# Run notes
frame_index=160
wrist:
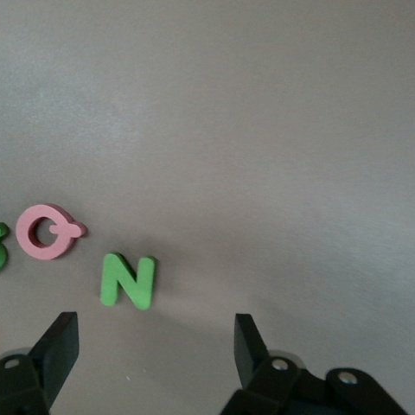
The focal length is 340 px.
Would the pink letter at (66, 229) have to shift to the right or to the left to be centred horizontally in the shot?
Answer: right
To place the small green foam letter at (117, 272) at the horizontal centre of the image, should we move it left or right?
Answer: right
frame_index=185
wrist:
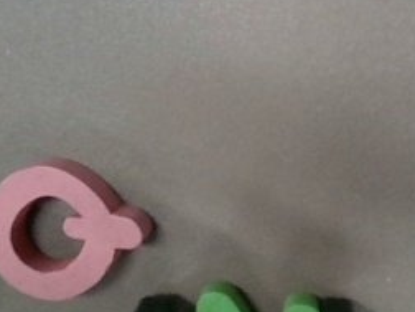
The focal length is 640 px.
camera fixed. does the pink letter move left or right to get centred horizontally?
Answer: right
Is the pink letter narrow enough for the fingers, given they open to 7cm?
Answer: yes
